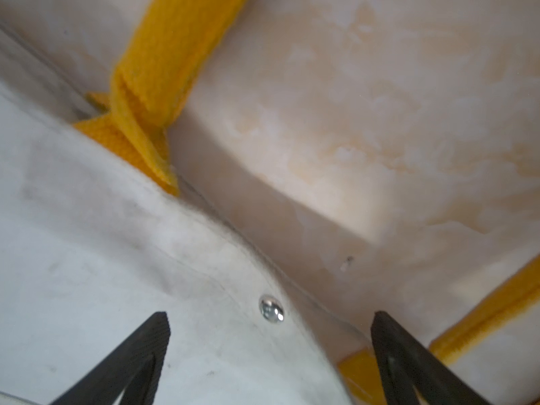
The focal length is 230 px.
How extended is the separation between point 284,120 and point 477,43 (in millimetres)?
65

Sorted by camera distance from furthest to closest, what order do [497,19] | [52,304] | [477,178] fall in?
[52,304] → [477,178] → [497,19]

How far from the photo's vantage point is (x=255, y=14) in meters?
0.071

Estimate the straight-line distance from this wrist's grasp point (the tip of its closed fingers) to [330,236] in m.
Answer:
0.045

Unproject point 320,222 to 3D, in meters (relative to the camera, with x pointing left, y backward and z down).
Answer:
(-0.023, -0.103, 0.008)

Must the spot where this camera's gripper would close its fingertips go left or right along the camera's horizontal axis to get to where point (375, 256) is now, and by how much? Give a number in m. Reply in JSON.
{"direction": "right", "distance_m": 0.050}

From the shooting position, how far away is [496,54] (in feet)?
0.235

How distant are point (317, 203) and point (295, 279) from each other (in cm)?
4.3

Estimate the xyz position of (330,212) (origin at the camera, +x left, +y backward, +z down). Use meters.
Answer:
(-0.027, -0.101, 0.004)

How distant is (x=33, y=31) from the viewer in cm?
7.6

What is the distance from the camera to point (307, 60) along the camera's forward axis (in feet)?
0.249

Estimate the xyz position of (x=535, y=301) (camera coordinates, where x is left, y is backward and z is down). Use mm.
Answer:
(-133, -114, 46)

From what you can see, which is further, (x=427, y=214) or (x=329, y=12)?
(x=427, y=214)

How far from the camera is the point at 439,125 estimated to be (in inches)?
3.23

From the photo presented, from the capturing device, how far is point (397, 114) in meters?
0.081

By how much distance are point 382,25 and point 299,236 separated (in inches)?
3.14

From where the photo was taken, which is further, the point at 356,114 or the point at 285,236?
the point at 285,236

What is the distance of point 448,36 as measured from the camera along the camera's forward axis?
0.071 metres

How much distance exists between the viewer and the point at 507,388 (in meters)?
0.148

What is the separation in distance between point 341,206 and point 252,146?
0.148 feet

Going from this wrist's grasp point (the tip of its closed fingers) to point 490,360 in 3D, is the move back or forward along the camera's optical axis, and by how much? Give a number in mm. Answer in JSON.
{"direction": "forward", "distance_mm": 41}

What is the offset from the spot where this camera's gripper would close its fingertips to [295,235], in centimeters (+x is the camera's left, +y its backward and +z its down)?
(-1.2, -1.1, -3.4)

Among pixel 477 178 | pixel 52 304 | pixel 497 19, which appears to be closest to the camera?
pixel 497 19

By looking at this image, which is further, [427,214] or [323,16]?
[427,214]

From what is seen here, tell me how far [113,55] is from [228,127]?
45 millimetres

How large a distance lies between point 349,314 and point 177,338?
3.93 inches

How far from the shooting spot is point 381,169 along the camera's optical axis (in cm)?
9.1
